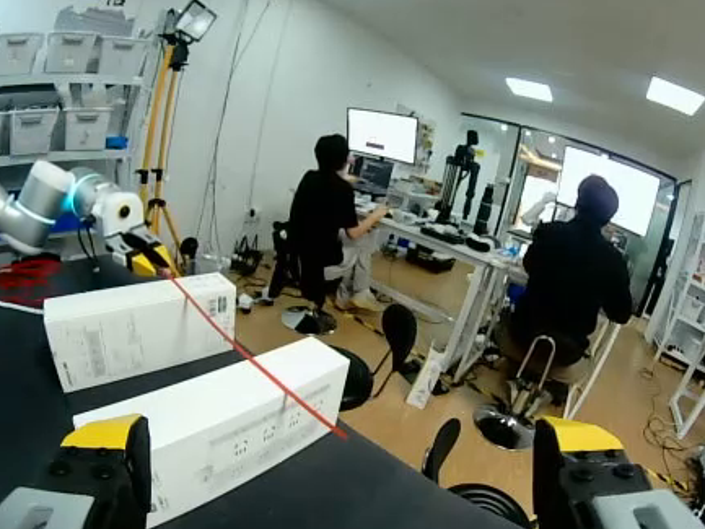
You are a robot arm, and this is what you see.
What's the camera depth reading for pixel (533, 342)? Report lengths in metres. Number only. 1.20
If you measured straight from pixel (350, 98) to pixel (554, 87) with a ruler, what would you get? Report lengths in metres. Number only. 2.55
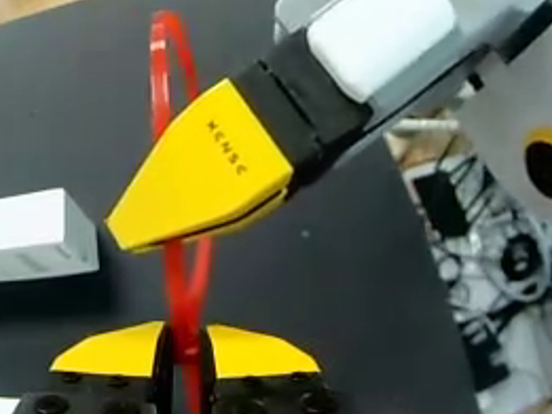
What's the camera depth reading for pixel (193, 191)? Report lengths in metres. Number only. 0.10
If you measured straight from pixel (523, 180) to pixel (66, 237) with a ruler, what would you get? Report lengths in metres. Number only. 0.41
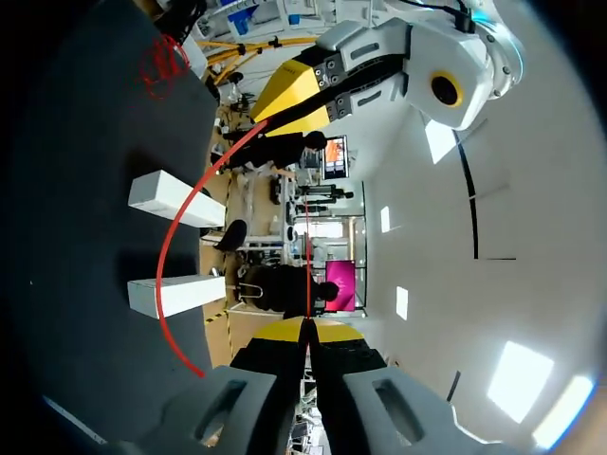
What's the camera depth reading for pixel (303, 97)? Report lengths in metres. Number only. 0.10
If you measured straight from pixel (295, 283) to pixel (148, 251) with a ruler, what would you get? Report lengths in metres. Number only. 1.35
